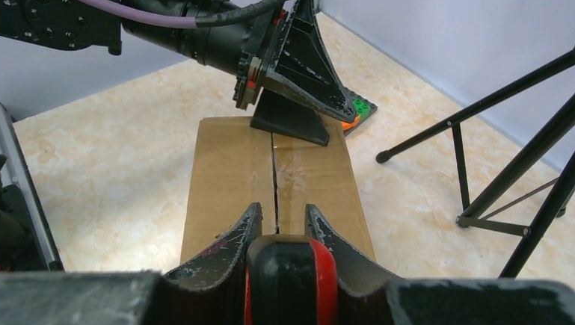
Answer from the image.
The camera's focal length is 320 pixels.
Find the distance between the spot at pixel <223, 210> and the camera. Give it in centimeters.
27.0 centimeters
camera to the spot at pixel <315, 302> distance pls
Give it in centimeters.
6.2 centimeters
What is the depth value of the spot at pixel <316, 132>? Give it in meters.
0.318 meters
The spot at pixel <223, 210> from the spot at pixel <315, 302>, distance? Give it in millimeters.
216 millimeters
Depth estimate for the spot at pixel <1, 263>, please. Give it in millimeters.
394 millimeters
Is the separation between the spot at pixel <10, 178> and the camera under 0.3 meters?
no
